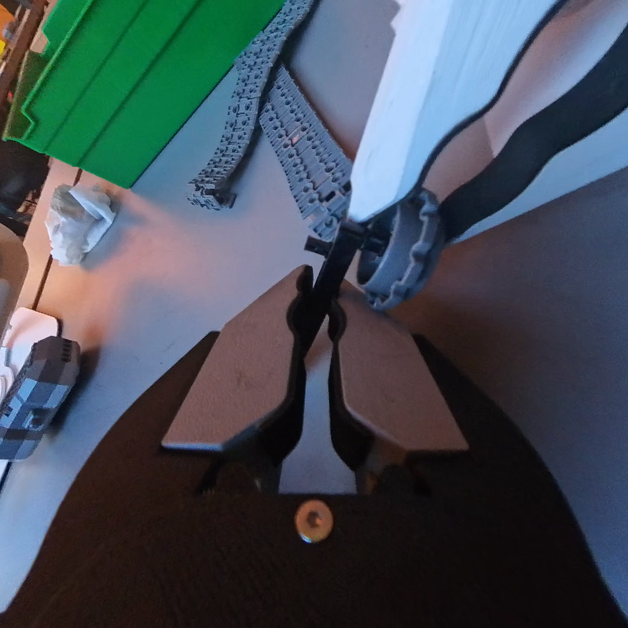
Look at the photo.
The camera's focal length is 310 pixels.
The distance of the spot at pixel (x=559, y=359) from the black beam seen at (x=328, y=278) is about 8.6 centimeters.
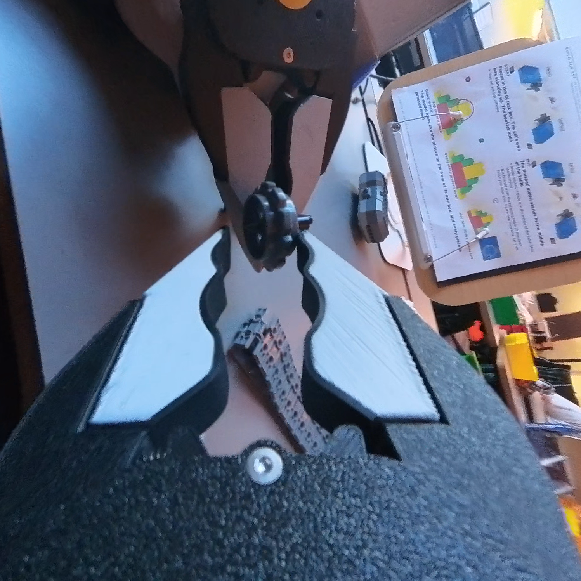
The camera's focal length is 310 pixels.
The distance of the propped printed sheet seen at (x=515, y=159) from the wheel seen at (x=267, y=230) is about 47.1 centimeters.
